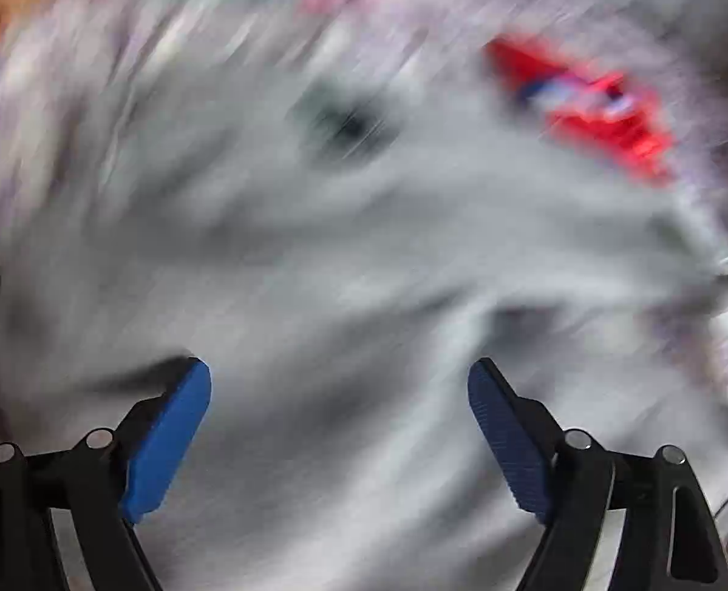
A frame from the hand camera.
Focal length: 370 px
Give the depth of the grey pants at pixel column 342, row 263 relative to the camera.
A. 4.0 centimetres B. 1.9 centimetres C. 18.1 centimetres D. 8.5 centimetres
C
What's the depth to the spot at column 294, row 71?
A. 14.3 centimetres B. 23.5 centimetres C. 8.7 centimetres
B
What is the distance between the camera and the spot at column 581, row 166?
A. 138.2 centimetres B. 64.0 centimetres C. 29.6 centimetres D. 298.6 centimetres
C
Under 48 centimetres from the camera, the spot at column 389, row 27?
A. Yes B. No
A
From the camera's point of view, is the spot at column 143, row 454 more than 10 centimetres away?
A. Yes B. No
B
